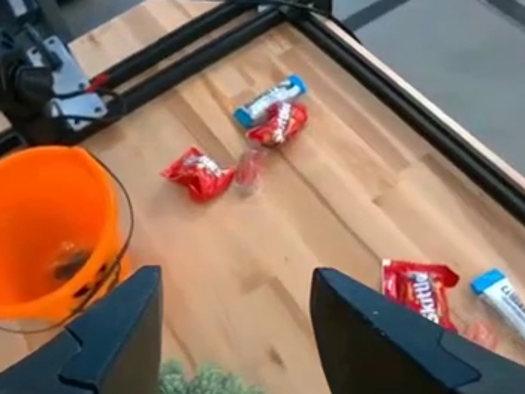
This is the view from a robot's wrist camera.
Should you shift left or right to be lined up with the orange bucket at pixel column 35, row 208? To center on the orange bucket at pixel column 35, row 208, the arm must translate left.
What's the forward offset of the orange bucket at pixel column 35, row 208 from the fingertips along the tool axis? To be level with the orange bucket at pixel column 35, row 208, the gripper must still advance 37.6 centimetres.
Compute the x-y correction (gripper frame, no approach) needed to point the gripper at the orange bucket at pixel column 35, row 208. The in-plane displacement from the gripper axis to the orange bucket at pixel column 35, row 208 amounts to 18.5 centimetres left and 12.0 centimetres down.
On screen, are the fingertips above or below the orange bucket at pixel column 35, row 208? The fingertips appear below the orange bucket at pixel column 35, row 208 in the picture.
